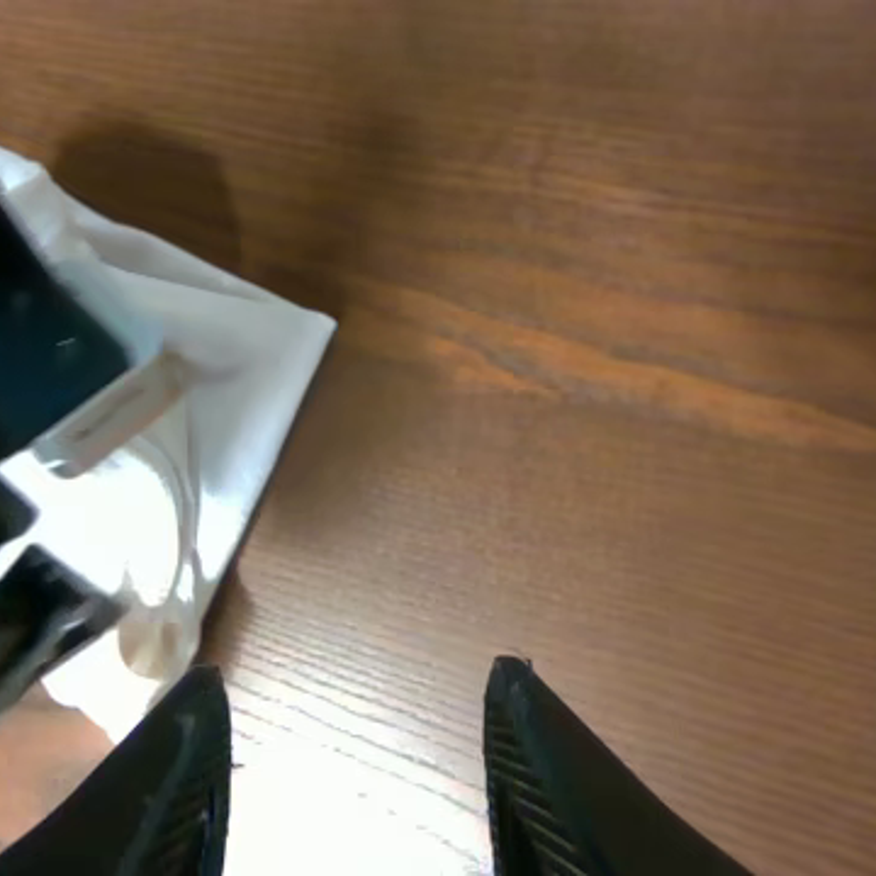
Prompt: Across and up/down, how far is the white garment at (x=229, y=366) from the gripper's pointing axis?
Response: 5.5 cm to the left / 4.6 cm down.

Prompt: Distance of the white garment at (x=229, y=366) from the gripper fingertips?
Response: 26.6 cm.

